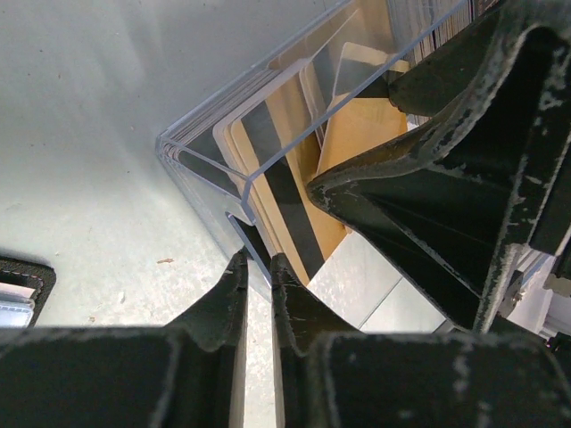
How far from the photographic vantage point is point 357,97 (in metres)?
0.161

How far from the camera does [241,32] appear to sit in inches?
5.85

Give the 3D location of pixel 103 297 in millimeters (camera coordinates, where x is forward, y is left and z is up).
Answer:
(148, 73, -33)

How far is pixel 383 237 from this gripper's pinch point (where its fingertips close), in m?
0.047

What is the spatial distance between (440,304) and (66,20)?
146 millimetres

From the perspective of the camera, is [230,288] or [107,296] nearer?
[230,288]

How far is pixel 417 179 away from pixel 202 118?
8.6cm

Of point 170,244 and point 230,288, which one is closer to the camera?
point 230,288

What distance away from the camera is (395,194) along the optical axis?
121 mm

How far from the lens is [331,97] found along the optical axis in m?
0.152

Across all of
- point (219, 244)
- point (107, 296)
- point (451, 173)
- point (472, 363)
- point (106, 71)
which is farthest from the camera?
point (219, 244)

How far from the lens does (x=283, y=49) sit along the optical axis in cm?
16.4

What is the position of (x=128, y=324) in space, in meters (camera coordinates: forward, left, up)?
(0.160, 0.067, -0.047)

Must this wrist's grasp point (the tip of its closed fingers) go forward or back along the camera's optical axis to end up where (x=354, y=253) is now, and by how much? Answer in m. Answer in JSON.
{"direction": "forward", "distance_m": 0.106}

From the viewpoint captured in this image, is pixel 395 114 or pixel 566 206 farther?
pixel 395 114

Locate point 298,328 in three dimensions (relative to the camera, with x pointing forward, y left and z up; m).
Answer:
(0.078, -0.002, -0.023)

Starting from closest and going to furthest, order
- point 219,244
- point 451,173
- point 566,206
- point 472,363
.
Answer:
1. point 472,363
2. point 566,206
3. point 451,173
4. point 219,244

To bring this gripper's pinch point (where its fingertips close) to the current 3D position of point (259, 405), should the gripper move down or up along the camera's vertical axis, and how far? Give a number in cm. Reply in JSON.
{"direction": "down", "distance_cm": 10.3}

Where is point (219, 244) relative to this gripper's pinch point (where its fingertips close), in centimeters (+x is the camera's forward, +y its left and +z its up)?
(2.9, 2.1, 0.5)

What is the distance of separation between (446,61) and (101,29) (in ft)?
0.419

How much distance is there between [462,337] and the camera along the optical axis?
0.114ft

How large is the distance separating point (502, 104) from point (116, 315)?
0.495ft

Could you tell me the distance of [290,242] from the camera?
0.554ft

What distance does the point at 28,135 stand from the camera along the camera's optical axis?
114 millimetres

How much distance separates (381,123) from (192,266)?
10.6 centimetres

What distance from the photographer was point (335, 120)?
157mm
